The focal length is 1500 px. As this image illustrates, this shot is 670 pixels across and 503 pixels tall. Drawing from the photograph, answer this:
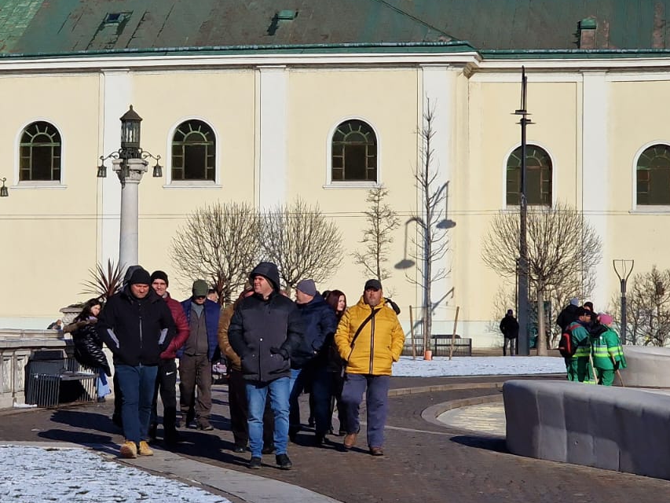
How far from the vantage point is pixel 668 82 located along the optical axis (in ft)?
188

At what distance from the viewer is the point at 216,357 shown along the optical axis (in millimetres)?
19348

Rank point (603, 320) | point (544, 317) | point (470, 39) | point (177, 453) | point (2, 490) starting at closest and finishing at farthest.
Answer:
point (2, 490) < point (177, 453) < point (603, 320) < point (544, 317) < point (470, 39)

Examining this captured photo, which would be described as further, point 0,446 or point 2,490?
point 0,446

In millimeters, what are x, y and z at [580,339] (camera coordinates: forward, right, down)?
(21342, 3435, 1240)

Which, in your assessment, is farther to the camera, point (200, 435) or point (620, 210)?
point (620, 210)

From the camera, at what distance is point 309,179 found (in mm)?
56246

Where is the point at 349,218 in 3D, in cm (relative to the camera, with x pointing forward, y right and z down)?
(5580, 55, -121)

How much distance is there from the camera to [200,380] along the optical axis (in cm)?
1895

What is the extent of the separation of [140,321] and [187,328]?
3.32 ft

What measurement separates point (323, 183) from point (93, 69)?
9.79 metres

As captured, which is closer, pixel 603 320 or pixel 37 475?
pixel 37 475

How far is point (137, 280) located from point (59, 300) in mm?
42817

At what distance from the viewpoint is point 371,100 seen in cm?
5586

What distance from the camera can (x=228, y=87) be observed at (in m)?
56.3

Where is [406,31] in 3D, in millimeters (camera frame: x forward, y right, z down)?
(55761, 2642, -8141)

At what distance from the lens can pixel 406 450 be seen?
53.6 feet

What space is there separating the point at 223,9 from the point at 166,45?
10.1 feet

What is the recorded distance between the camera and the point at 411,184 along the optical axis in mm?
55614

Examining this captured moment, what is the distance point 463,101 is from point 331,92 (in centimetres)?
511

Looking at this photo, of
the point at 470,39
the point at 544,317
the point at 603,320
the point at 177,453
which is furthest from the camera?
the point at 470,39

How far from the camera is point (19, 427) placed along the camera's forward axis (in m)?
18.5

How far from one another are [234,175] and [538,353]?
14.1 metres
